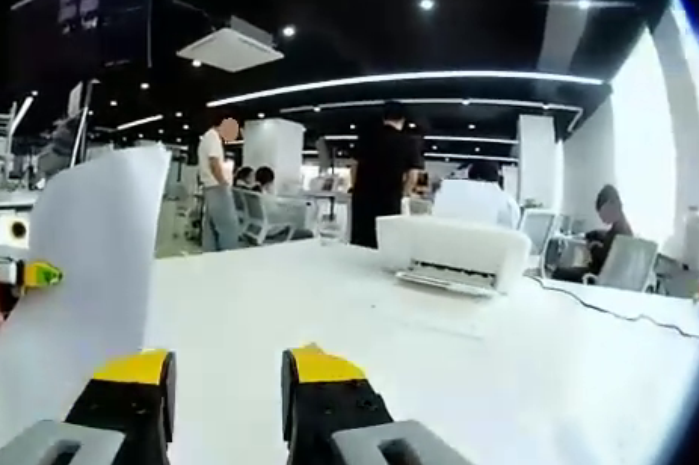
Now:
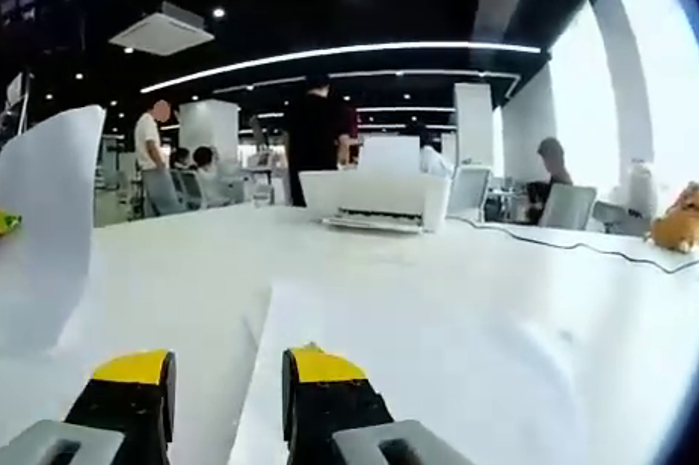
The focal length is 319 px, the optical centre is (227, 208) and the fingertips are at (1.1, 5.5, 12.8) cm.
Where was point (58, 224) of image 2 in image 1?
[105, 277]
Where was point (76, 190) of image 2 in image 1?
[129, 243]
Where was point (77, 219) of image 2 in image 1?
[128, 274]
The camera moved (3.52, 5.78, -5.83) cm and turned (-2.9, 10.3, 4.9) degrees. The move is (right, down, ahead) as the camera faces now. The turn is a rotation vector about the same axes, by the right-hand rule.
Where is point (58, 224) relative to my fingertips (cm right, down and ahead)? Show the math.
Same point in image 1: (105, 277)
Lens distortion: too large to triangulate
Depth by eye ≈ 29.7 cm
Right of the camera ≈ -17.5 cm
Down from the camera ≈ 1.6 cm
Offset = (right, down, depth) − fingertips = (-17.5, 1.6, 29.7) − (1.1, 5.5, 12.8) = (-18.6, -3.9, 16.9) cm
Between the fingers? no
